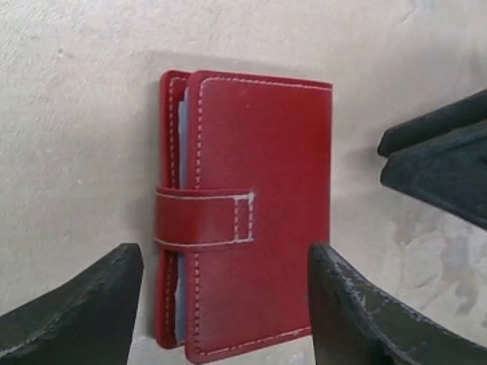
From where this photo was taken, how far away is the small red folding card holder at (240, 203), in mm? 190 millimeters
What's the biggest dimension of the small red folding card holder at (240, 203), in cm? 10.3 centimeters
